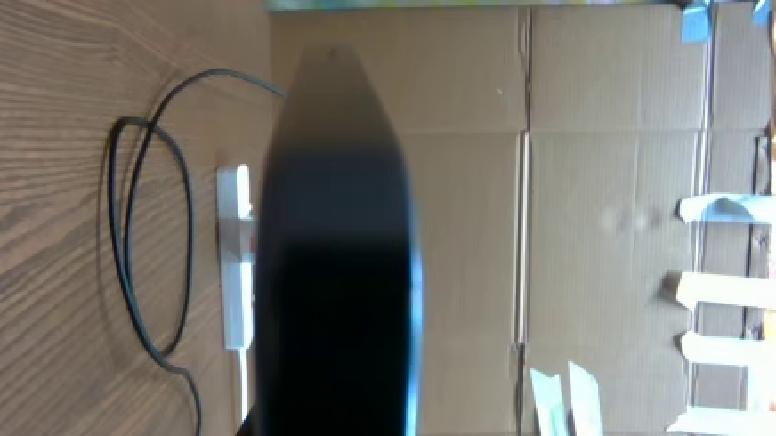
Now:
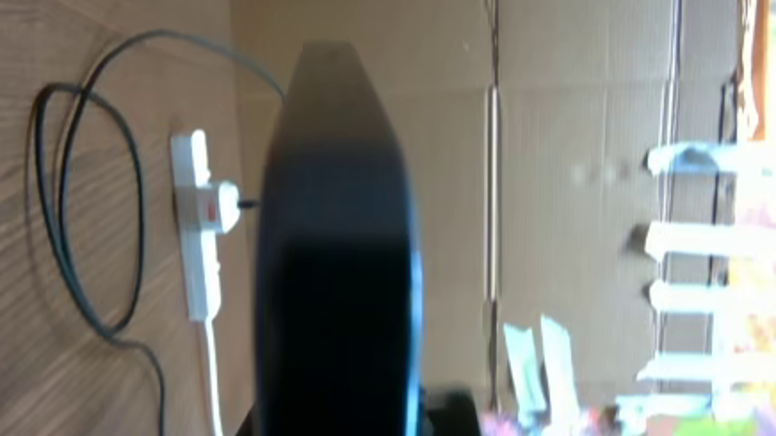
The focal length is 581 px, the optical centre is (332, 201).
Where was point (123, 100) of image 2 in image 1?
[180, 134]
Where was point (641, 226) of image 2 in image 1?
[672, 275]
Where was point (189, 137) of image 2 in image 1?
[234, 171]
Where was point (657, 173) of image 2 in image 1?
[689, 222]
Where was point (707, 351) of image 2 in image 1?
[741, 406]
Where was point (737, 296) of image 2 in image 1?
[773, 350]
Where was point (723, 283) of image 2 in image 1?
[758, 336]
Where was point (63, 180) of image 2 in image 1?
[129, 207]
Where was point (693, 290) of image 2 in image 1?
[726, 342]
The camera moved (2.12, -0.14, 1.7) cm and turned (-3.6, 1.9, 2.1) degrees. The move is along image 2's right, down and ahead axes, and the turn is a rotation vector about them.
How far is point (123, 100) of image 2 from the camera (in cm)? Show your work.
Same point in image 1: (180, 134)
Lens distortion: small
With the camera's turn undone = (180, 134) rotated by (3.6, -1.9, -2.1) degrees = (155, 102)
Disparity in x = 155 - 123 = 32 px
Pixels from centre = 155 - 332 = -177 px
Depth = (focal length * move right - pixels from centre * move ahead) / disparity = (581 * 2.12 - (-177) * 1.7) / 32 = (1231.72 - (-300.9)) / 32 = 1532.62 / 32 = 47.9 cm
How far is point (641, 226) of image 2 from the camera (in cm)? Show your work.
Same point in image 1: (672, 275)
Lens distortion: small
With the camera's turn undone = (672, 275) rotated by (3.6, -1.9, -2.1) degrees = (647, 225)
Disparity in x = 647 - 641 = 6 px, too small to triangulate
Depth: about 102.9 cm
